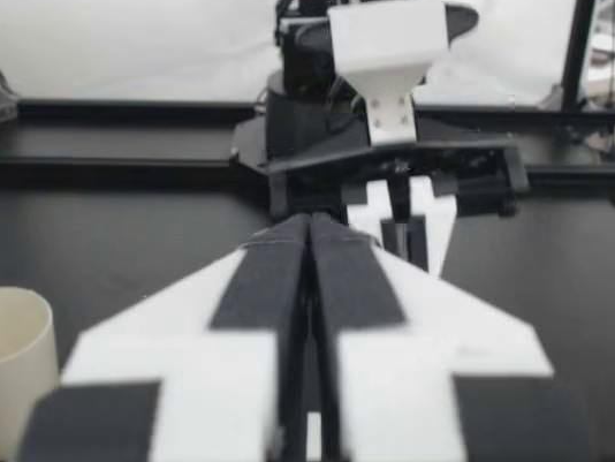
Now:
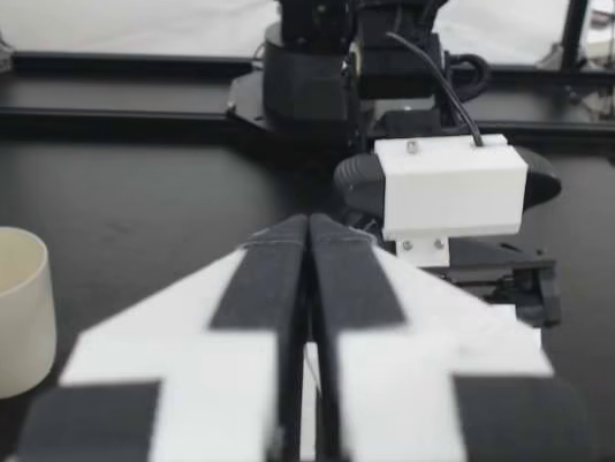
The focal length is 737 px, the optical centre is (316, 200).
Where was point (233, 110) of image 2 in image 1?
[236, 156]
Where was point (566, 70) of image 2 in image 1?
[566, 111]
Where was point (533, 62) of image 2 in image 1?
[534, 103]
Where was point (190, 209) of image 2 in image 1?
[194, 259]
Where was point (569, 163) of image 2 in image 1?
[571, 206]
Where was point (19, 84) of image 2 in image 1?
[24, 133]
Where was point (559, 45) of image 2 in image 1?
[559, 86]
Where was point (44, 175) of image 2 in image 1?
[49, 226]
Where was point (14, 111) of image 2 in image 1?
[19, 160]
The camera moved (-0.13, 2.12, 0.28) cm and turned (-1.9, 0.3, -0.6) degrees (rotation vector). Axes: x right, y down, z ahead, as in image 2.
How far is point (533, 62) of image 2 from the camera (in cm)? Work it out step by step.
Same point in image 1: (534, 103)
Lens distortion: small
Without the rotation = (534, 103) rotated by (1.9, -0.3, 0.6) degrees = (532, 80)
Parallax in y = 80 - 62 = 18 px
Pixels from centre = 80 - 200 = -120 px
Depth = (focal length * move down - pixels from centre * move ahead) / parallax = (737 * 2.12 - (-120) * 0.28) / 18 = (1562.44 - (-33.6)) / 18 = 1596.04 / 18 = 88.7 cm
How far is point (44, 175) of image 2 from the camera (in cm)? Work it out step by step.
Same point in image 1: (49, 226)
Lens distortion: small
Without the rotation = (49, 226) rotated by (1.9, -0.3, 0.6) degrees = (45, 199)
Parallax in y = 199 - 175 = 24 px
Pixels from centre = 199 - 200 = -1 px
Depth = (focal length * move down - pixels from centre * move ahead) / parallax = (737 * 2.12 - (-1) * 0.28) / 24 = (1562.44 - (-0.28)) / 24 = 1562.72 / 24 = 65.1 cm
